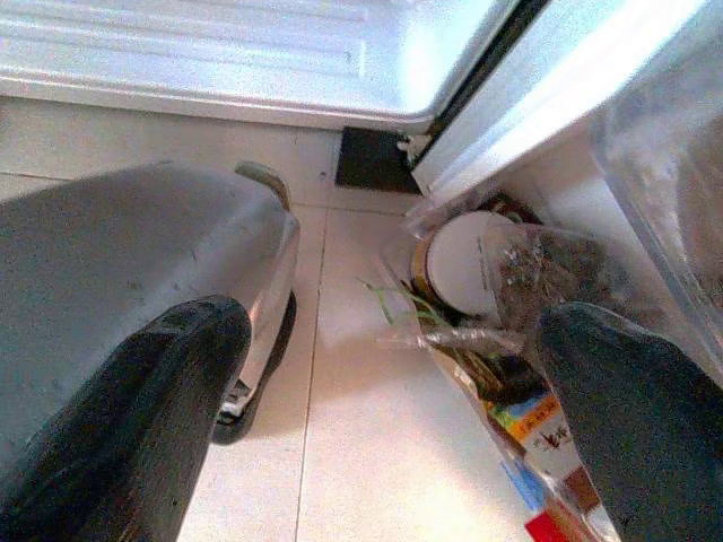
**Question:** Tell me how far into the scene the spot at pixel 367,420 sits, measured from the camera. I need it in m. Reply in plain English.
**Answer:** From where the picture was taken, the spot at pixel 367,420 is about 0.554 m away.

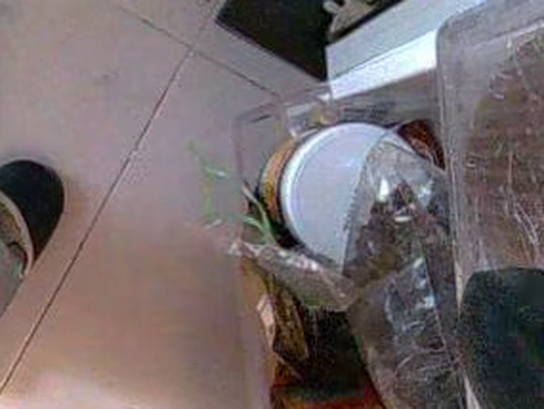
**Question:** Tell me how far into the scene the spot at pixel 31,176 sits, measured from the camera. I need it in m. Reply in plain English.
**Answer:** From where the picture was taken, the spot at pixel 31,176 is about 0.600 m away.

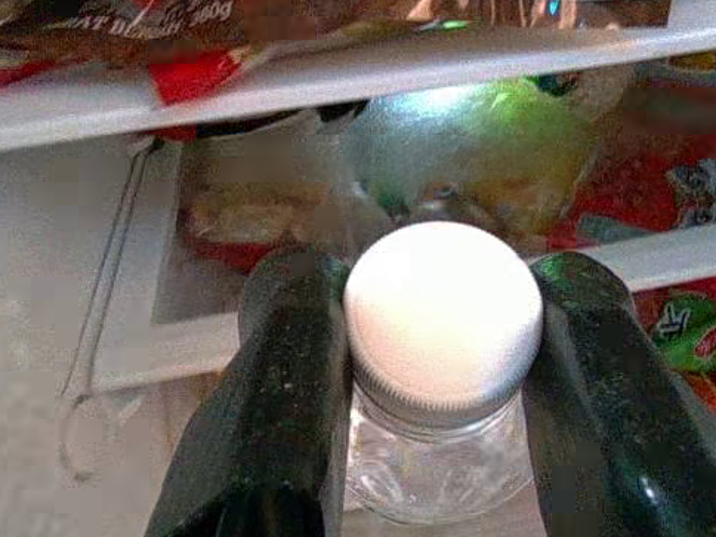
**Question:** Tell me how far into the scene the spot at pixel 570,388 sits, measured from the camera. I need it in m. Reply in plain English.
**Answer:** From where the picture was taken, the spot at pixel 570,388 is about 0.069 m away.

